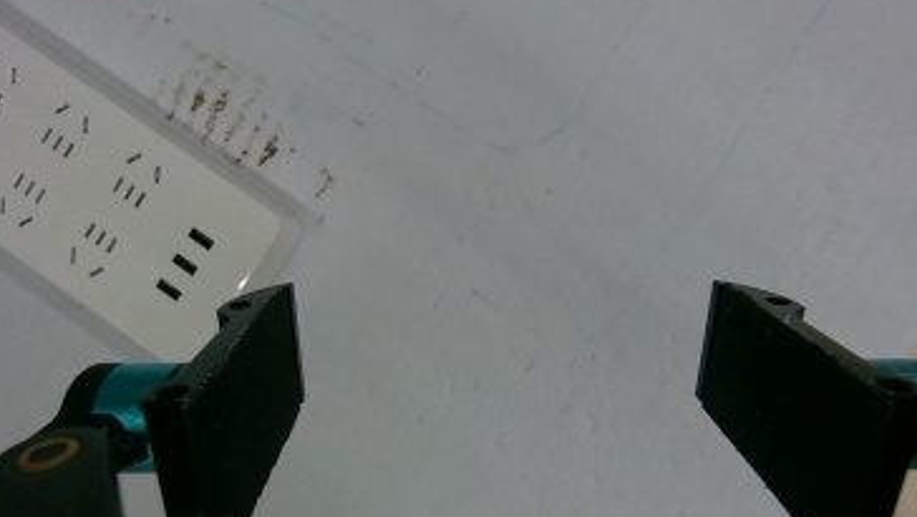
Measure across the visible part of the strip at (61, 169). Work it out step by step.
Actual size ~ 8.5 cm
Endpoints: (8, 249), (110, 98)
Apparent size = sqrt((110 - 8)**2 + (249 - 98)**2) = 182 px
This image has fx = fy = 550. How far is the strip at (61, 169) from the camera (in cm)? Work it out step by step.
Depth = focal length * actual size / apparent size = 550 * 8.5 / 182 = 25.7 cm
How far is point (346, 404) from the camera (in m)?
0.27
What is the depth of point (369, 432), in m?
0.27
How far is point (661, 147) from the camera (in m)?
0.26
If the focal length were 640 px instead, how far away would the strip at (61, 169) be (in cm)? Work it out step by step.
Depth = focal length * actual size / apparent size = 640 * 8.5 / 182 = 29.9 cm
